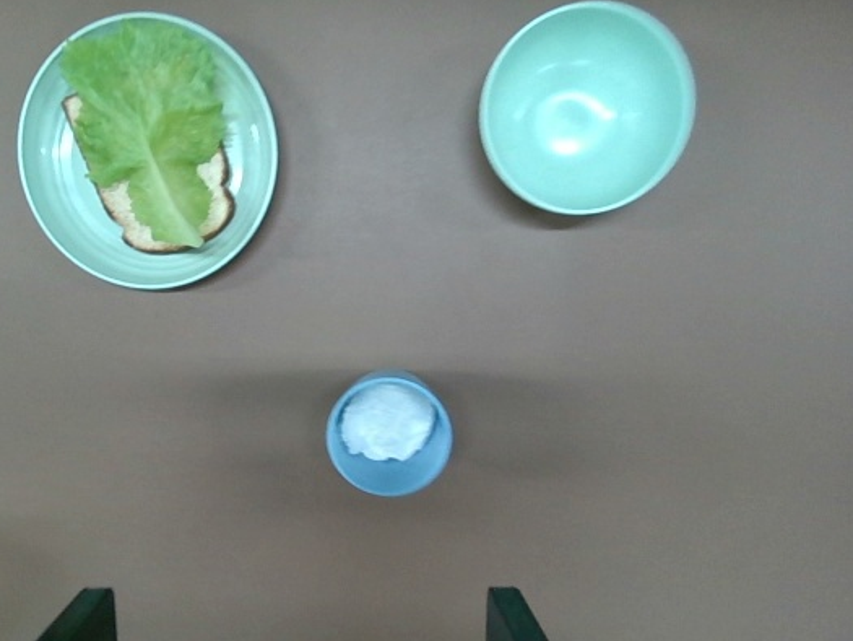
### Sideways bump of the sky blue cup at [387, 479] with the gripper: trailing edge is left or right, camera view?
Left.

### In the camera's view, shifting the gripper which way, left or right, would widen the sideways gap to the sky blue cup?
Left.

